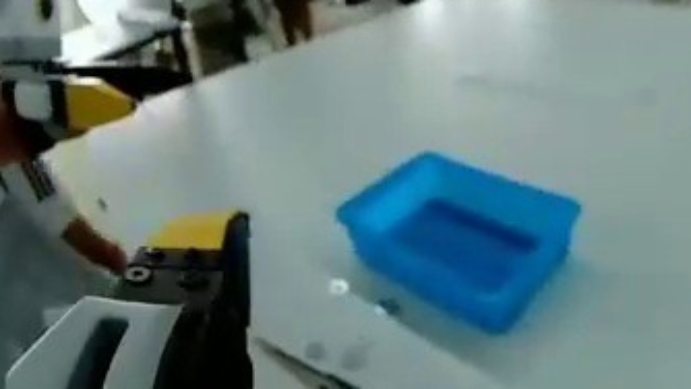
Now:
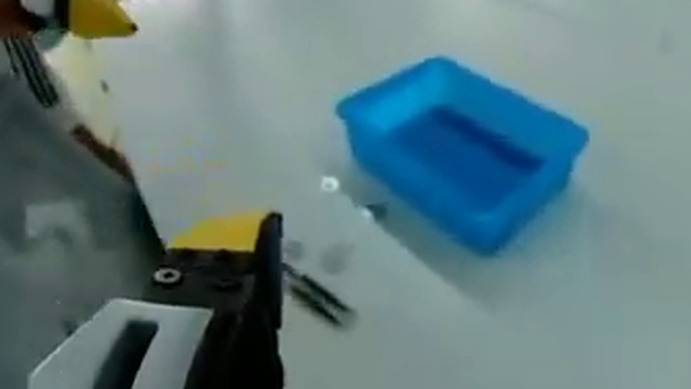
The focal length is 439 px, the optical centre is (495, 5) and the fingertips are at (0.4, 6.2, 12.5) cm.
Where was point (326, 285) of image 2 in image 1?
[350, 380]
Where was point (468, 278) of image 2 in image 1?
[484, 357]
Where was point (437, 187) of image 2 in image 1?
[442, 276]
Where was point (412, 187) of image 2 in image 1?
[418, 279]
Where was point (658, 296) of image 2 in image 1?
[673, 345]
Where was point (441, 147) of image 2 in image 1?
[441, 239]
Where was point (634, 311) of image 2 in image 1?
[652, 361]
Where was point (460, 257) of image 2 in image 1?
[473, 339]
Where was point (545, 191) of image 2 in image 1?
[545, 266]
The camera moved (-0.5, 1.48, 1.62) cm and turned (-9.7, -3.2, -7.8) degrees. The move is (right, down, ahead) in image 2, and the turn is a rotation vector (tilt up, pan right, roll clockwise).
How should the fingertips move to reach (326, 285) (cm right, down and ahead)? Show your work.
In image 1: (350, 380)
Lens distortion: too large to triangulate
Estimated depth ~ 23.0 cm
Right of the camera ~ -11.1 cm
Down from the camera ~ 18.4 cm
Offset = (right, down, depth) - fingertips = (-11.1, 18.4, 23.0) - (0.4, 6.2, 12.5) = (-11.5, 12.2, 10.5) cm
Would the fingertips close on that exact spot? no
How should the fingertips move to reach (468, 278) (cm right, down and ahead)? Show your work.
In image 1: (484, 357)
Lens distortion: too large to triangulate
Estimated depth ~ 25.2 cm
Right of the camera ~ -1.8 cm
Down from the camera ~ 18.2 cm
Offset = (right, down, depth) - fingertips = (-1.8, 18.2, 25.2) - (0.4, 6.2, 12.5) = (-2.2, 12.0, 12.7) cm
Would the fingertips close on that exact spot? no
